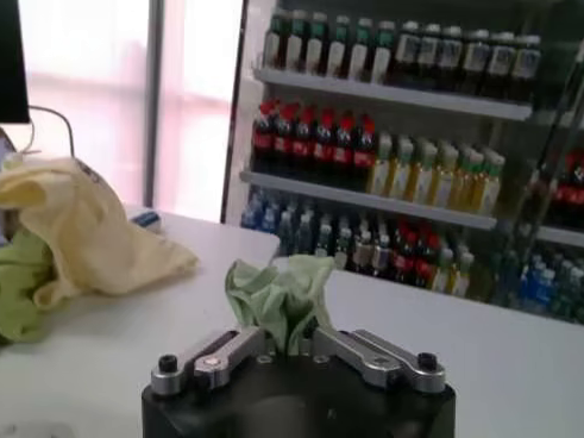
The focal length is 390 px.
Q: Please give distance of the spot at (509, 349) from the yellow garment at pixel (81, 233). Answer in a sentence.
A: The segment joining the spot at (509, 349) and the yellow garment at pixel (81, 233) has a length of 546mm.
Q: From the camera's point of view, which is nearer: the spot at (506, 331) or the yellow garment at pixel (81, 233)? Answer in a sentence.
A: In this photo, of the spot at (506, 331) and the yellow garment at pixel (81, 233), the one closer to the camera is the yellow garment at pixel (81, 233).
Q: More than 900mm between the camera and the spot at (184, 286)? Write 1 for yes and 0 for no.
A: 0
Q: distance from camera to the spot at (509, 349)? Answer in a sentence.
A: The spot at (509, 349) has a depth from the camera of 514mm.
Q: what is distance between the spot at (214, 168) and the spot at (136, 69)
Answer in a sentence.
A: The vector from the spot at (214, 168) to the spot at (136, 69) has a length of 663mm.
Q: So how far away from us is the spot at (136, 69) in this picture? Answer in a sentence.
A: The spot at (136, 69) appears at a camera distance of 2031mm.
